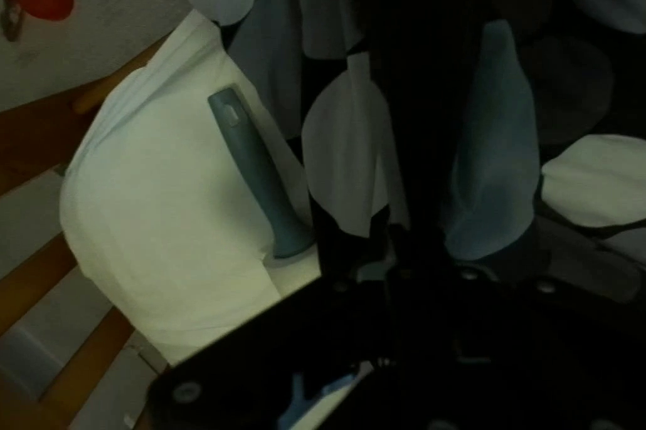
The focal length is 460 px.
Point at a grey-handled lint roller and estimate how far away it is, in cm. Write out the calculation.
Pixel: (258, 169)
Opposite edges: (225, 88), (296, 255)
Span in the image = √((296 − 225)² + (255 − 88)²) = 181 px
True span ≈ 13.8 cm
Depth = focal length × true span / span in the image = 460 × 13.8 / 181 = 35.1 cm
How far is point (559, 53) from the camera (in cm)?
29.8
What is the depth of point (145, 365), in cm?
154.3
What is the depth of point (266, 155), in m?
0.354
